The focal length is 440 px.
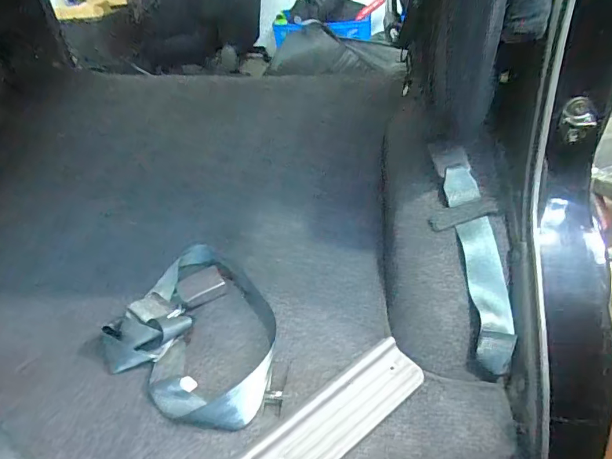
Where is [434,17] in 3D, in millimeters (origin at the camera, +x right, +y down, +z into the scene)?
(171, -283, 590)

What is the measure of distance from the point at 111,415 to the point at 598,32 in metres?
0.793

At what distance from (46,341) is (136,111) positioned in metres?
0.854

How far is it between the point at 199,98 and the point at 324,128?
1.375 ft

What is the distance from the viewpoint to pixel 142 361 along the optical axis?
0.614 metres

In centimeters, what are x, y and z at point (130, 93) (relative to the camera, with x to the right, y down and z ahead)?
(-55.6, -43.3, 140.2)

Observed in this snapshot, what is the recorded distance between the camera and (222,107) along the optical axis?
128.2 cm

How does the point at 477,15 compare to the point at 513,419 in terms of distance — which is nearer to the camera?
the point at 513,419

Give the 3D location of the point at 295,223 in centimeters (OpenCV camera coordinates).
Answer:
(-2.0, -1.1, 87.4)

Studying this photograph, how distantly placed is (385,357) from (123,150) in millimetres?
927

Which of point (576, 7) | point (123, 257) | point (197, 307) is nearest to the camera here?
point (576, 7)

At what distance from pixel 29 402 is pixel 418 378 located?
0.527m

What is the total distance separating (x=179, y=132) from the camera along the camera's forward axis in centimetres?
122.9

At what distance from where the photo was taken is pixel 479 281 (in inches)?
23.04

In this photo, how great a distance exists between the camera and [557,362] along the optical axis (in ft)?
2.283

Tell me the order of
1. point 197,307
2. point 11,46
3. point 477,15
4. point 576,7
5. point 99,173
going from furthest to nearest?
point 11,46 > point 99,173 > point 197,307 > point 477,15 > point 576,7

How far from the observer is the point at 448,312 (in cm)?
58.5

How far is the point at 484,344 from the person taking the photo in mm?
543

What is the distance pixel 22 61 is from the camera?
141.3 centimetres

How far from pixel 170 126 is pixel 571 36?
1009 millimetres

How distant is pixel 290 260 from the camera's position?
0.790m

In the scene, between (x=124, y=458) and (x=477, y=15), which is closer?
(x=124, y=458)

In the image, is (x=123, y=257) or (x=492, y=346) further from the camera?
(x=123, y=257)
